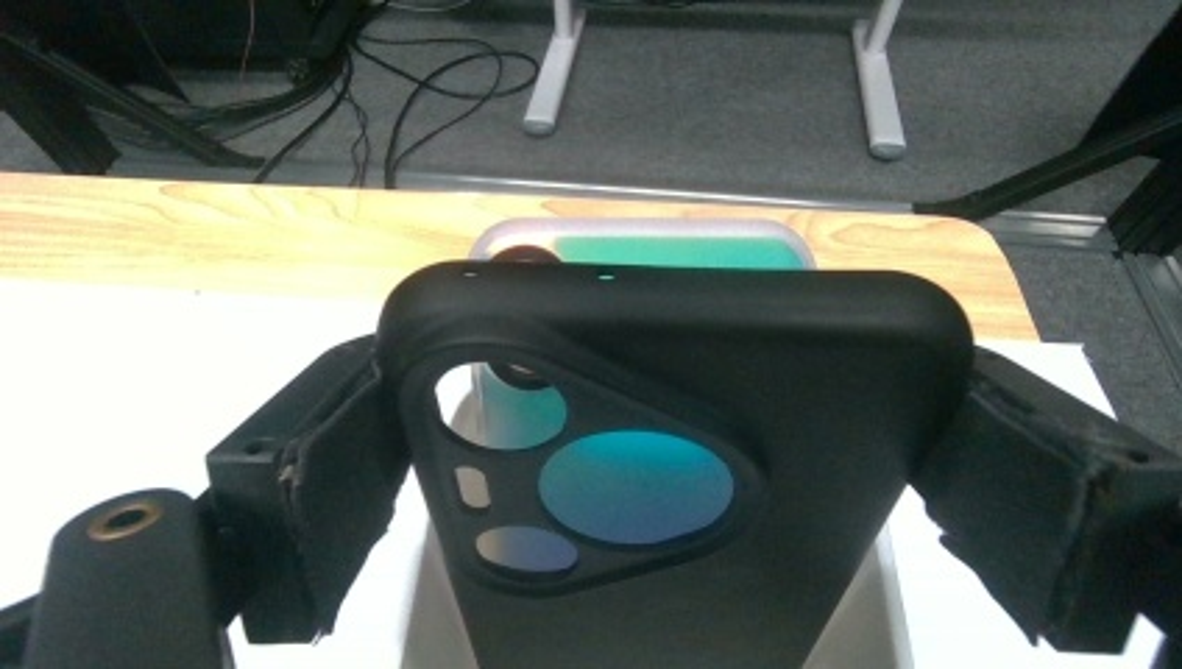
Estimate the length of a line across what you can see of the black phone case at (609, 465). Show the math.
Actual size: about 7.1 cm
Edge pixels: (413, 465), (915, 465)
Apparent size = 915 - 413 = 502 px
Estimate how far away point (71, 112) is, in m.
1.212
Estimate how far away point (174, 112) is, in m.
1.284
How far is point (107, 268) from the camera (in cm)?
32.8
